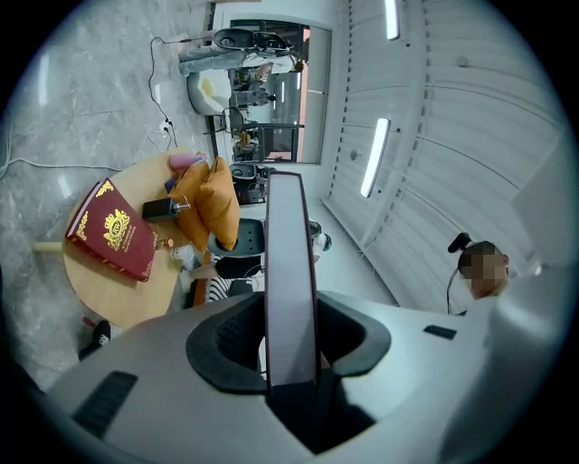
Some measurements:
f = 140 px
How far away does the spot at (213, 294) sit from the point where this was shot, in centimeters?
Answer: 112
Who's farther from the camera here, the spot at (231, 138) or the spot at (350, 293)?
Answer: spot at (231, 138)
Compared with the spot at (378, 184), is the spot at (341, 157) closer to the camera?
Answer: No.
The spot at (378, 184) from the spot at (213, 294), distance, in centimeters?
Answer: 280
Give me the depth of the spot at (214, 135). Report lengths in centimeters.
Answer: 223
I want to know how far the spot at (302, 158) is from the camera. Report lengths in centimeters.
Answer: 330
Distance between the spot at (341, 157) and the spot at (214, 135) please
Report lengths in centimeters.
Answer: 285
